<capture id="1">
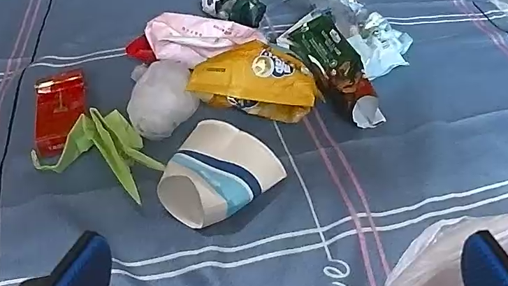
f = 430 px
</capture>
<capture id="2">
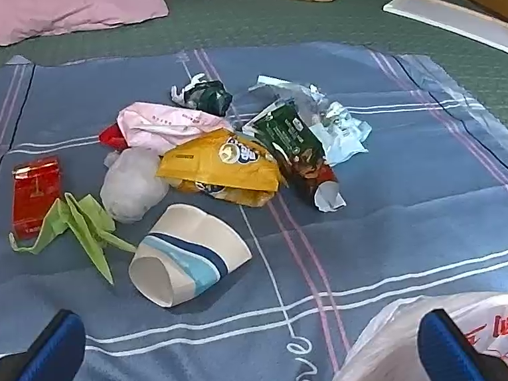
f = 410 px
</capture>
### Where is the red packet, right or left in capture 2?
left

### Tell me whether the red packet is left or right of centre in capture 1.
left

